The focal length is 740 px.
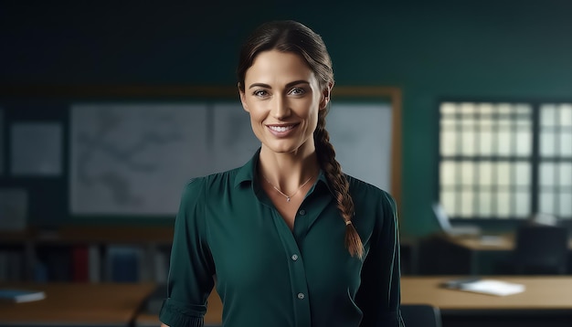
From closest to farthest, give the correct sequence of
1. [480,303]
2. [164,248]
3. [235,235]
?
[235,235], [480,303], [164,248]

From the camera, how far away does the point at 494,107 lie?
22.6ft

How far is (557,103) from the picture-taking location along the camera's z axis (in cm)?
687

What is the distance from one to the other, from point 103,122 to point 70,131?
0.30 m

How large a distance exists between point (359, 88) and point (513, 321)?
364 cm

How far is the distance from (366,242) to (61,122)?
18.3 feet

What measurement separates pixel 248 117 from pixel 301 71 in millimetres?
5205

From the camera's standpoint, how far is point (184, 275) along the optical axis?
147 cm

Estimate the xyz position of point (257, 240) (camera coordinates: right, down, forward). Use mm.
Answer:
(-55, 146, 1412)

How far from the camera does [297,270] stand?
4.56 ft

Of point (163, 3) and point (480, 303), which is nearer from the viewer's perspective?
point (480, 303)

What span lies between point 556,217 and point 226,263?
6234 mm

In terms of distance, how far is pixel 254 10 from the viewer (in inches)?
262

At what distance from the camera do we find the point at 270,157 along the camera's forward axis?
1.50 metres

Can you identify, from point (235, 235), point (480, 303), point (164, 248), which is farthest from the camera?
point (164, 248)

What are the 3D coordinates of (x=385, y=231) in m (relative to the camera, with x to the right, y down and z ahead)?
(0.20, 0.14, 1.49)

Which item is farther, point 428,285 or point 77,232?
point 77,232

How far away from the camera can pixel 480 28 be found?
22.3 ft

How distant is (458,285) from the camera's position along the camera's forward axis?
370 centimetres

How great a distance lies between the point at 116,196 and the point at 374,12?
2839 mm

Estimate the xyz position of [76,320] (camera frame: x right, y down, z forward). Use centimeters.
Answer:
(-86, 64, 306)

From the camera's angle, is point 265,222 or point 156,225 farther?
point 156,225

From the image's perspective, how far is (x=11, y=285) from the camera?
383 centimetres
